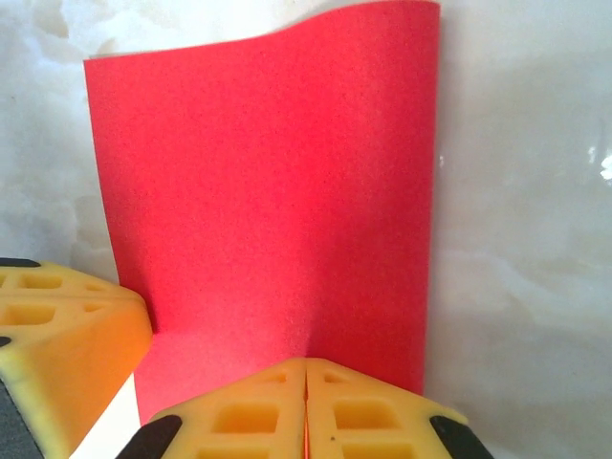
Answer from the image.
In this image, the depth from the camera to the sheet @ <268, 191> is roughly 0.087 metres.
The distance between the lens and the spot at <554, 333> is 0.069 metres.
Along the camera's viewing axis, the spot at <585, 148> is 0.061 metres out.
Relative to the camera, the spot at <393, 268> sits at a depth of 0.077 metres.
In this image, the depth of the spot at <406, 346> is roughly 0.080 metres.
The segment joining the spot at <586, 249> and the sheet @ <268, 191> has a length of 0.062 metres.
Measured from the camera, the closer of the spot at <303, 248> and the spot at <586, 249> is the spot at <586, 249>.
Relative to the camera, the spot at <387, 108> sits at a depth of 0.069 metres.
